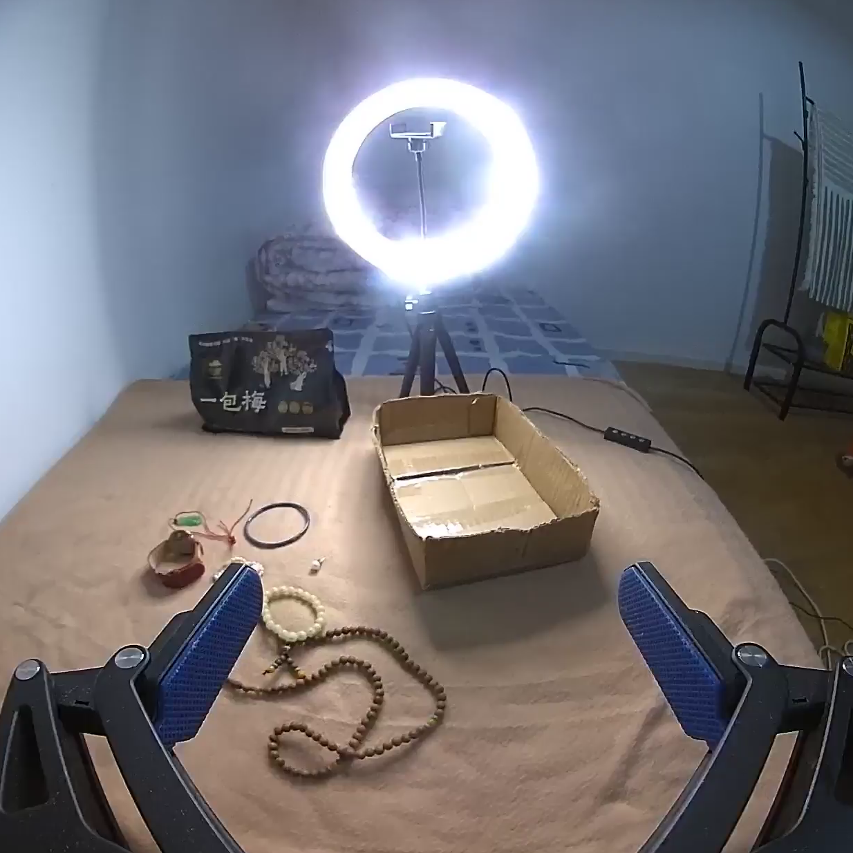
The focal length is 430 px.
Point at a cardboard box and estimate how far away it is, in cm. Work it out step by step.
Location: (485, 495)
Endpoints: (391, 498), (570, 463)
Apparent size = √((570 - 391)² + (498 - 463)²) = 182 px
True size ≈ 19.0 cm
Distance = focal length × true size / apparent size = 430 × 19.0 / 182 = 44.9 cm
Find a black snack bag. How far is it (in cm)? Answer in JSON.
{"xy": [251, 380], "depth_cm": 54.3}
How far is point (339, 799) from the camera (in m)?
0.19
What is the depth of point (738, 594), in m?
0.32
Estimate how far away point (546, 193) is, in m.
1.49
